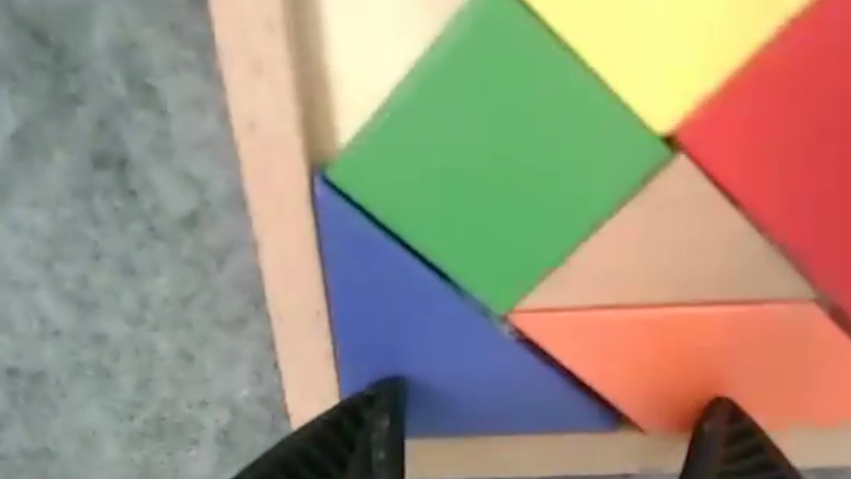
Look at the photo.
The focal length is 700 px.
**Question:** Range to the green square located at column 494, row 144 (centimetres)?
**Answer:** It's 10.1 cm away.

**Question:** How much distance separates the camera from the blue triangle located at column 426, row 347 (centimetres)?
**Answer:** I'd estimate 11.8 cm.

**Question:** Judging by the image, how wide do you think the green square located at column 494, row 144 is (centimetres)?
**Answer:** It measures about 3.6 cm.

